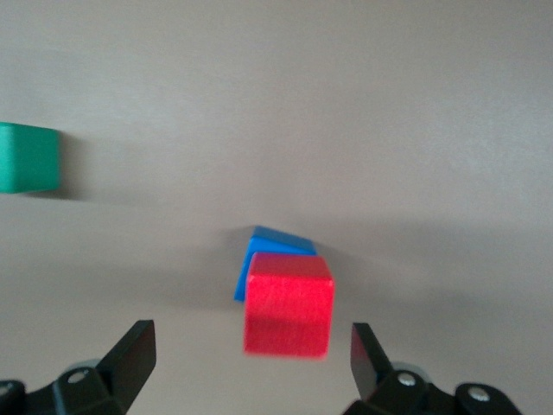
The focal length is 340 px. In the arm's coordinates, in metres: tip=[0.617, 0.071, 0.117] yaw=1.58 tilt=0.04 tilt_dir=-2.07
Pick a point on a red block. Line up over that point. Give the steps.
Red block: at (290, 287)
Spot straight below the gripper: (258, 321)
Gap right in the image: about 0.017 m
Gap up in the image: about 0.018 m
Image right, in the arm's axes = (cos(yaw), sin(yaw)) = (cos(1.58), sin(1.58)) = (-0.009, 1.000)
Image up, in the arm's axes = (-sin(yaw), cos(yaw)) = (-1.000, -0.009)
Move = gap right * image right + gap up * image up = 0.017 * (-0.009, 1.000) + 0.018 * (-1.000, -0.009) = (-0.018, 0.017) m
Target = tip + move = (0.617, 0.071) + (-0.018, 0.017) = (0.599, 0.088) m
Length of the move = sqrt((-0.018)^2 + 0.017^2) = 0.025 m
Lined up already (within 0.02 m)? 0.025 >= 0.02, so no
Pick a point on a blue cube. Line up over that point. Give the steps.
Blue cube: at (265, 239)
Spot straight below the gripper: (258, 321)
Gap right in the image: about 0.000 m
Gap up in the image: about 0.031 m
Image right, in the arm's axes = (cos(yaw), sin(yaw)) = (cos(1.58), sin(1.58)) = (-0.009, 1.000)
Image up, in the arm's axes = (-sin(yaw), cos(yaw)) = (-1.000, -0.009)
Move = gap right * image right + gap up * image up = 0.000 * (-0.009, 1.000) + 0.031 * (-1.000, -0.009) = (-0.031, 0.000) m
Target = tip + move = (0.617, 0.071) + (-0.031, 0.000) = (0.586, 0.071) m
Length of the move = sqrt((-0.031)^2 + 0.000^2) = 0.031 m
Lined up already (within 0.02 m)? 0.031 >= 0.02, so no
